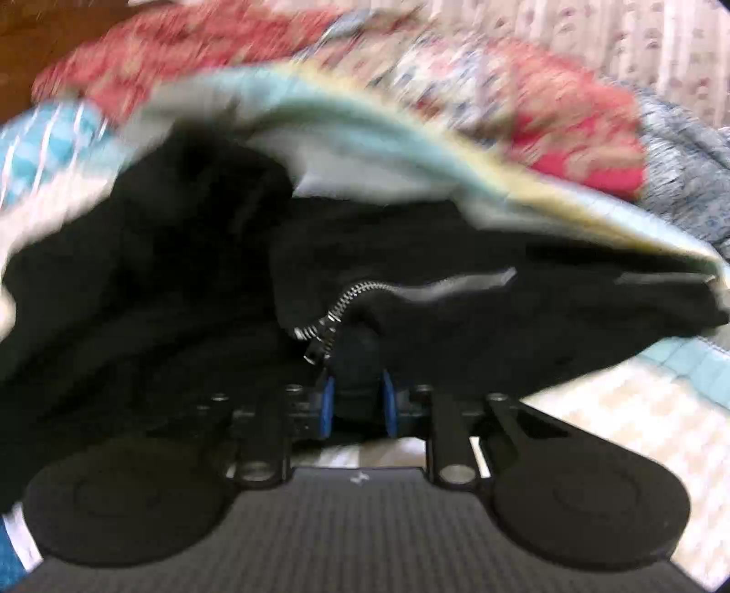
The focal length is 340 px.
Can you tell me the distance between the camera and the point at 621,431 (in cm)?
16.9

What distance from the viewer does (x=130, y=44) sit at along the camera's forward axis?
59.9 centimetres

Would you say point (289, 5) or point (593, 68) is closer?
point (593, 68)

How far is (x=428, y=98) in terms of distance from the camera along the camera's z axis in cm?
40.6

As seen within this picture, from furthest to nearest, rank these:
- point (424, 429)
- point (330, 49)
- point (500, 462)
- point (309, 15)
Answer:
point (309, 15) > point (330, 49) > point (424, 429) > point (500, 462)

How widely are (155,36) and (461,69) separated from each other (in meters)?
0.830

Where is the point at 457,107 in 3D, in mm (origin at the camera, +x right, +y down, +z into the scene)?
(133, -245, 392)

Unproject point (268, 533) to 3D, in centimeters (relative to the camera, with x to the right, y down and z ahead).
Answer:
(-1.3, 3.6, 4.0)

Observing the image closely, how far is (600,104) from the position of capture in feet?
1.149

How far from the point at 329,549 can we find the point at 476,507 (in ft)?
0.082

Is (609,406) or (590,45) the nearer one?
(609,406)

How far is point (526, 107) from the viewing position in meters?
0.364

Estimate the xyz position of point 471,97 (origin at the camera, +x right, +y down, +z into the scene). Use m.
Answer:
(0.155, -0.262, 0.388)

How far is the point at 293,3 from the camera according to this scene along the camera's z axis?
0.848 metres

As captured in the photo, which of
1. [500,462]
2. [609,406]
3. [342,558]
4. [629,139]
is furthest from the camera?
[629,139]

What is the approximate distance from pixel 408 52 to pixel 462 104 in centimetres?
27.5

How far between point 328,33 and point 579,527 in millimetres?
872

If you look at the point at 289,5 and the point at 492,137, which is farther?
the point at 289,5

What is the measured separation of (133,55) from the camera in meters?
0.581

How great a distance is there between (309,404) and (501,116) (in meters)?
0.432

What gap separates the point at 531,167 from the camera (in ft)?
1.257

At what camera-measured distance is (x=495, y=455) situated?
64 millimetres

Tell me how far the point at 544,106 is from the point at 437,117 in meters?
0.153
